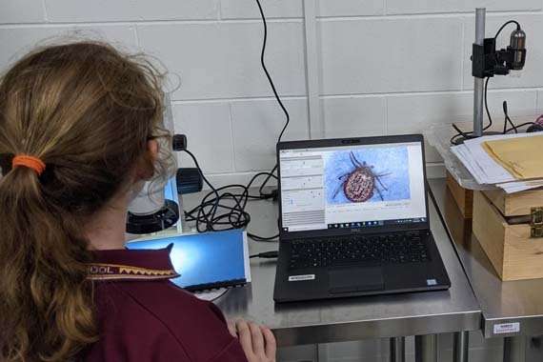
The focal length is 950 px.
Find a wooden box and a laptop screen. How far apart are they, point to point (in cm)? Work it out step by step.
Wooden box: at (461, 196), depth ≈ 207.4 cm
Laptop screen: at (351, 186), depth ≈ 197.4 cm
Offset across the image ≈ 24.8 cm
Depth offset = 207.4 − 197.4 = 10.0 cm
Total distance = √(offset across the image² + depth offset²) = √(24.8² + 10.0²) = 26.7 cm
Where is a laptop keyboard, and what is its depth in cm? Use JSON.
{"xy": [358, 251], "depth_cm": 189.4}
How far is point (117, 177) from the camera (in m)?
1.472
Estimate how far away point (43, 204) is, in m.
1.420
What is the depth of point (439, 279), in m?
1.795
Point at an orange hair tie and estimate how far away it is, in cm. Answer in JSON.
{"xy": [29, 163], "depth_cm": 139.2}
